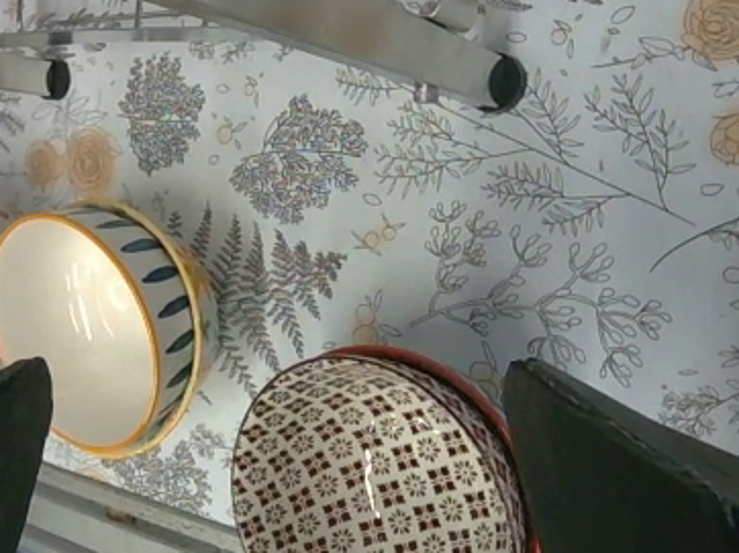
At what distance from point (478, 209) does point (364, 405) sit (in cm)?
9.9

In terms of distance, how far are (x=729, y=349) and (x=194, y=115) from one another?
260 mm

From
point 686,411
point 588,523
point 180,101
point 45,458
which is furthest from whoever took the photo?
point 45,458

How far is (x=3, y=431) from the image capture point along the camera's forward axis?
0.119 metres

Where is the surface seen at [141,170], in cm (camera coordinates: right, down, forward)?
(-12.2, -5.7, 41.7)

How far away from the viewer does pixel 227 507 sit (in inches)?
15.97

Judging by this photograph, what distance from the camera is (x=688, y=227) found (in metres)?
0.295

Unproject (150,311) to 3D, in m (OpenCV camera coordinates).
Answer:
(-0.090, 0.014, 0.320)

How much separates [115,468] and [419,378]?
9.69 inches

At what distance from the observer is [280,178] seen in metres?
0.376

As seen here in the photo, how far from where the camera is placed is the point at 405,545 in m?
0.282

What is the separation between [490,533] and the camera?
26.2 cm

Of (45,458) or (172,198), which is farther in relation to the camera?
(45,458)

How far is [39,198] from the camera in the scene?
0.458 metres

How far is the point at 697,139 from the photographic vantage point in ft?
0.957

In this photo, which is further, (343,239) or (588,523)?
(343,239)

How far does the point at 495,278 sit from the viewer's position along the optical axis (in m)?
0.331

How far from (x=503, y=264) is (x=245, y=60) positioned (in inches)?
6.24

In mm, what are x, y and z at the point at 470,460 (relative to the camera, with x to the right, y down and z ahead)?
(31, 58, 261)

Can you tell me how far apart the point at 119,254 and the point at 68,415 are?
10.1 cm

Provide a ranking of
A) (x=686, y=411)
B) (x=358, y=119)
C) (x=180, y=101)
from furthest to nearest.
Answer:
(x=180, y=101)
(x=358, y=119)
(x=686, y=411)

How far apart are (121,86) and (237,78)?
0.079 m
